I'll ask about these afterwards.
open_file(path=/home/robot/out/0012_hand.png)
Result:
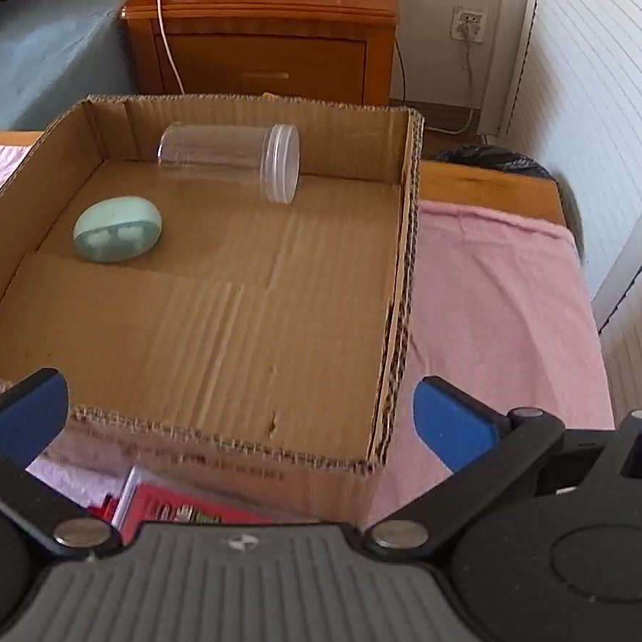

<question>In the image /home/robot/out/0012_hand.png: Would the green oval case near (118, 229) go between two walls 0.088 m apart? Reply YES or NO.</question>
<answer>YES</answer>
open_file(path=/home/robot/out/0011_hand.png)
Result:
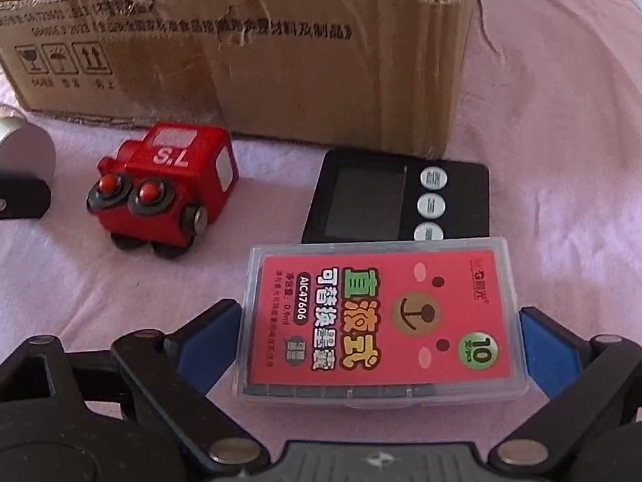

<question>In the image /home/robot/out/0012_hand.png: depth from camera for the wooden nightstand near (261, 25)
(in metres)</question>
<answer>0.847 m</answer>
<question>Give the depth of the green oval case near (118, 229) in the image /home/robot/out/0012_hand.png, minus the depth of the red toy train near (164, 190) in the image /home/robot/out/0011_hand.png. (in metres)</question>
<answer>0.173 m</answer>
